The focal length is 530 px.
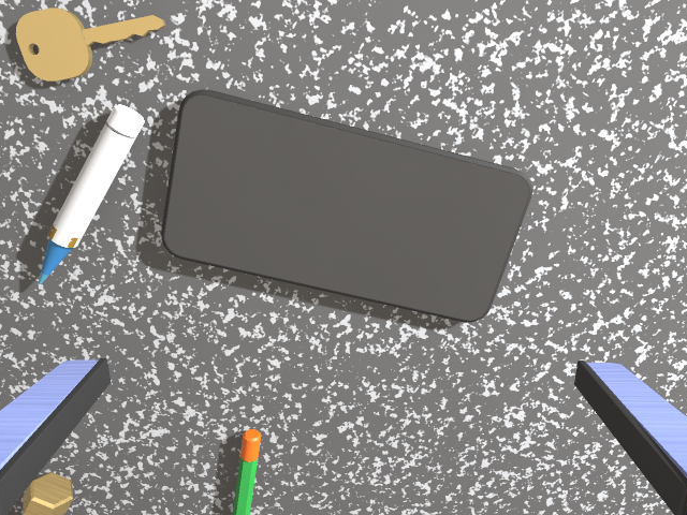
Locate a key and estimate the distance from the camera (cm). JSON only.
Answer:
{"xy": [70, 41], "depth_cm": 20.0}

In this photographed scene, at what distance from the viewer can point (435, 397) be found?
0.257 meters

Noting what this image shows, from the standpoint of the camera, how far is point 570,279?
238mm

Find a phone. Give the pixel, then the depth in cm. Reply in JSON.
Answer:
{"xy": [339, 207], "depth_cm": 21.7}

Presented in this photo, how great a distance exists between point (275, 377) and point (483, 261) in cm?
11.1

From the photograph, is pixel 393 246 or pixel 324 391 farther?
pixel 324 391

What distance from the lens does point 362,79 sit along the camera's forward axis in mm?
209

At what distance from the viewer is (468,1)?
200 mm

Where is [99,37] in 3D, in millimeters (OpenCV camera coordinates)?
(-92, -83, 200)

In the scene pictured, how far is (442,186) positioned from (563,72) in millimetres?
65

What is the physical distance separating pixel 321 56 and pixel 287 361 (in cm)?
13.5

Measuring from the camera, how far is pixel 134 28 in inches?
7.84

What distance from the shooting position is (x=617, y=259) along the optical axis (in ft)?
0.771

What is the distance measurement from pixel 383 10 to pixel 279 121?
0.190ft

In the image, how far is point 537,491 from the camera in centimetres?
27.6

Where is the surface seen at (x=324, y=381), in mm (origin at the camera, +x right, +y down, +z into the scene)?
(-9, 59, 253)

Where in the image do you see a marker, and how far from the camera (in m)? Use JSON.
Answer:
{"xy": [91, 185], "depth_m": 0.209}

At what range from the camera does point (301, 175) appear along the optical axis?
0.698 ft
